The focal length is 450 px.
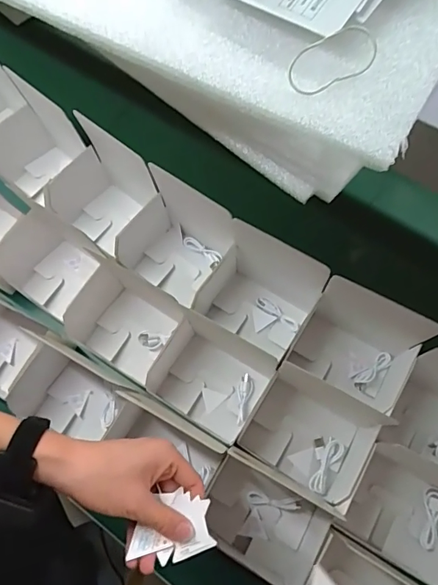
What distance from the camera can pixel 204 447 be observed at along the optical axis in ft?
2.140

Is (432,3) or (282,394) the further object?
(282,394)

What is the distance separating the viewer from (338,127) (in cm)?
22.9

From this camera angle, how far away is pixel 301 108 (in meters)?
0.235

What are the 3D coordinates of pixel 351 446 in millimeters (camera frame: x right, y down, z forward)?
(195, 226, 666)

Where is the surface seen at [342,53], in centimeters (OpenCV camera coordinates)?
(6.5, -12.5, 23.8)

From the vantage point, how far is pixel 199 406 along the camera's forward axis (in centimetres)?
68.0

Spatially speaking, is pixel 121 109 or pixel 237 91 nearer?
pixel 237 91

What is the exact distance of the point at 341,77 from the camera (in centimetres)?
23.8

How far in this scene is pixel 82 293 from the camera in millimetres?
651

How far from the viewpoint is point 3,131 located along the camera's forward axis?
32.58 inches

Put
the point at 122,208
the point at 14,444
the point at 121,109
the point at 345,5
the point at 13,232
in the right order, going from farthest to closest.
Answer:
the point at 121,109 → the point at 122,208 → the point at 13,232 → the point at 14,444 → the point at 345,5

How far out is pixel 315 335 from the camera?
0.712 meters

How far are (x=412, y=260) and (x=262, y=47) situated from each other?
1.966 feet

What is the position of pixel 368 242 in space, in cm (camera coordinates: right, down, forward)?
(25.0, -8.4, 75.9)

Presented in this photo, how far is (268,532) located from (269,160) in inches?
21.02

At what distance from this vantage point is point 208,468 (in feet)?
2.125

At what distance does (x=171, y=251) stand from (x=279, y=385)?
284 millimetres

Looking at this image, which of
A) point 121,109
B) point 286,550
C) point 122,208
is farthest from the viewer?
point 121,109

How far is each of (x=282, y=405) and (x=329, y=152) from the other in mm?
504

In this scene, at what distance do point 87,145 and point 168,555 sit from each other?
0.585 m

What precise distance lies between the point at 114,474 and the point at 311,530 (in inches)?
13.91
